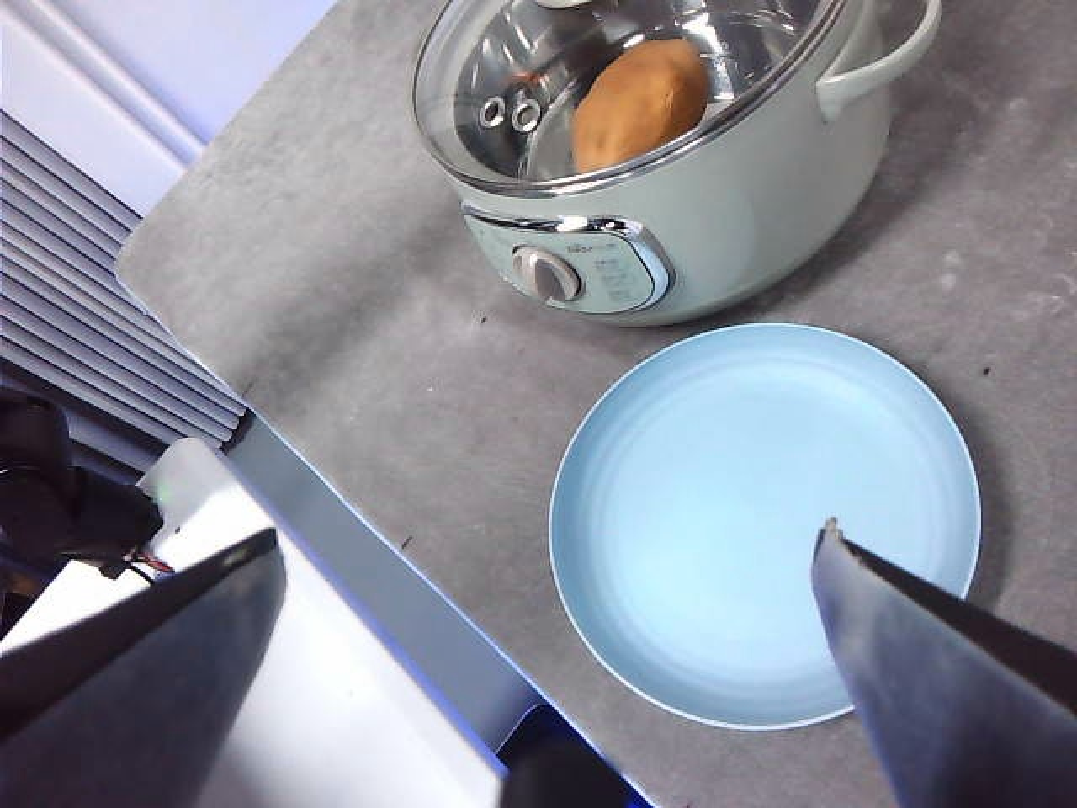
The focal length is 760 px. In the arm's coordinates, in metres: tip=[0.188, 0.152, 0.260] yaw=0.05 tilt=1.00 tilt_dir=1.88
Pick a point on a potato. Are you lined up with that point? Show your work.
Potato: at (640, 101)
Where the gripper would land if it went straight down: (763, 760)
Gap right in the picture ≈ -0.003 m
Gap up in the picture ≈ 0.301 m
Picture right, in the arm's axes = (cos(yaw), sin(yaw)) = (cos(0.05), sin(0.05)) = (0.999, 0.050)
Picture up, in the arm's axes = (-sin(yaw), cos(yaw)) = (-0.050, 0.999)
Move = gap right * picture right + gap up * picture up = -0.003 * (0.999, 0.050) + 0.301 * (-0.050, 0.999) = (-0.018, 0.301) m
New position = tip + move = (0.188, 0.152) + (-0.018, 0.301) = (0.170, 0.453) m
Distance to move = sqrt((-0.018)^2 + 0.301^2) = 0.302 m
Lined up (within 0.02 m)? 0.302 >= 0.02, so no
